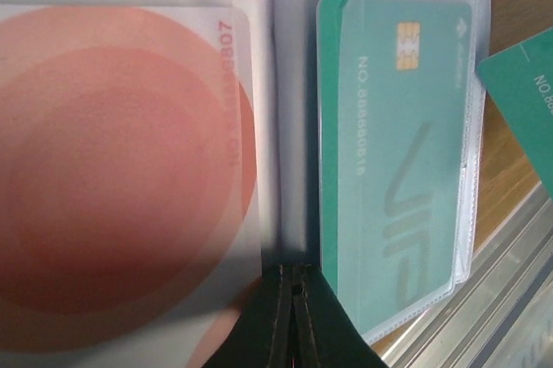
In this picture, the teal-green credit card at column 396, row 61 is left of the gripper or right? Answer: Right
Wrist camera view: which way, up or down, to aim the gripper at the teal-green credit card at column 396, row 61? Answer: Up
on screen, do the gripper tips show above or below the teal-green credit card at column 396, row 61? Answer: Below
